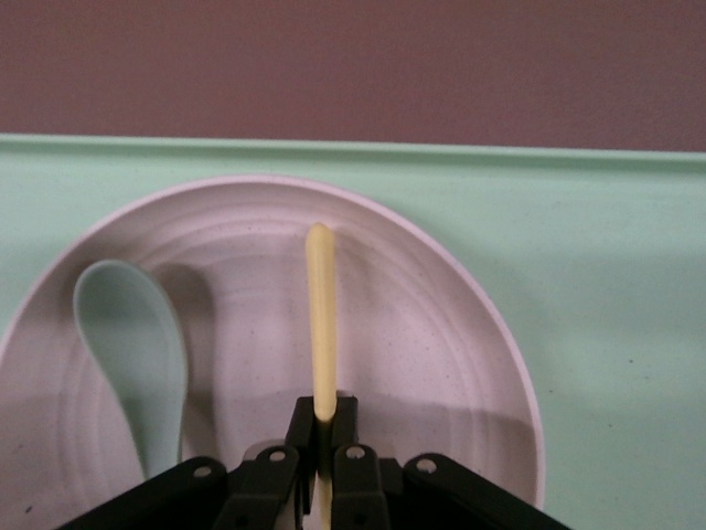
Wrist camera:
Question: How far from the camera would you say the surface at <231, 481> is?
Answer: 0.113 m

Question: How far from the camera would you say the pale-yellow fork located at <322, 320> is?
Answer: 0.154 m

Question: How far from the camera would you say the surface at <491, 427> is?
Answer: 0.160 m

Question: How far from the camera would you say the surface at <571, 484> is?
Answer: 0.164 m

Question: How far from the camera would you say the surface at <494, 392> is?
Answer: 0.159 m

